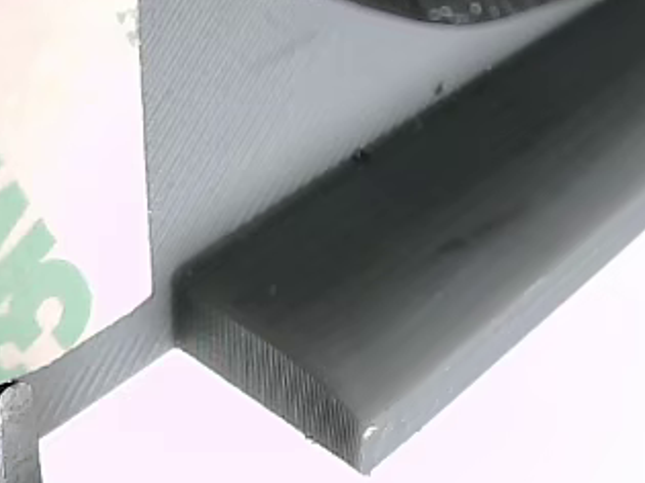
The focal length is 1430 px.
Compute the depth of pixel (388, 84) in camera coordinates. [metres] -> Depth: 0.129m.
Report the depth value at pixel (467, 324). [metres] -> Roughly 0.117m from the viewpoint.
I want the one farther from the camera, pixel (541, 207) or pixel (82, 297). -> Pixel (541, 207), by depth.
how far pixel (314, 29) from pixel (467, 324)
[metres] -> About 0.027m, straight-line.
